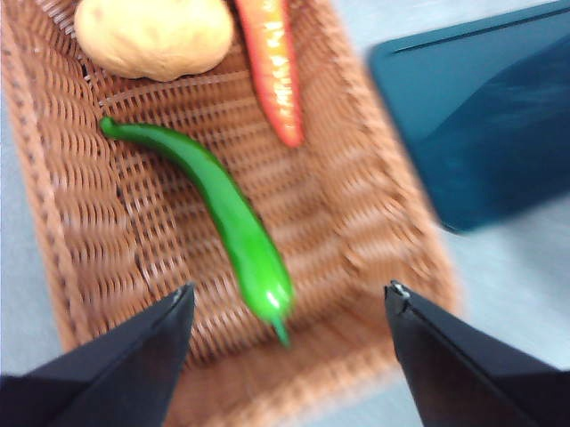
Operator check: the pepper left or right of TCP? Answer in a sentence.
To grasp the pepper, the jaws have to slide left.
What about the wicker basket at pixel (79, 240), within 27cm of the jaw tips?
Yes
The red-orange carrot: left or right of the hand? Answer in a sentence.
The red-orange carrot is positioned to the gripper's left.
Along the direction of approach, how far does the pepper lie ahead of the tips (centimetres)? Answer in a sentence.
The fingertips would draw level with the pepper after a forward move of 10.1cm.
